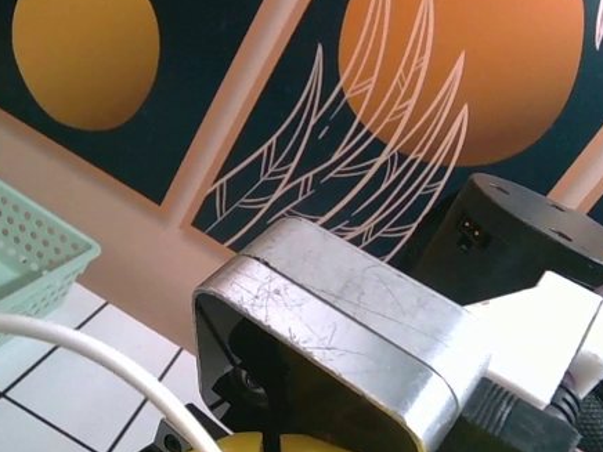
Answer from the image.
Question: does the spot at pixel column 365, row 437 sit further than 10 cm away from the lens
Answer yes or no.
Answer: No.

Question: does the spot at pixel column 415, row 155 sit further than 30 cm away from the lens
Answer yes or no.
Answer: Yes.

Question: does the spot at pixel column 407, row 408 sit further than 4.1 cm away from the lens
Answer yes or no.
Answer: Yes.

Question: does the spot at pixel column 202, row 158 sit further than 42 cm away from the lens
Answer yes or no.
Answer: Yes.

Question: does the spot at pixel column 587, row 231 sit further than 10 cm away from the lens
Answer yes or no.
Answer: Yes.

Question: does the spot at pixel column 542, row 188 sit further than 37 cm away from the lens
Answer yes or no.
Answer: Yes.

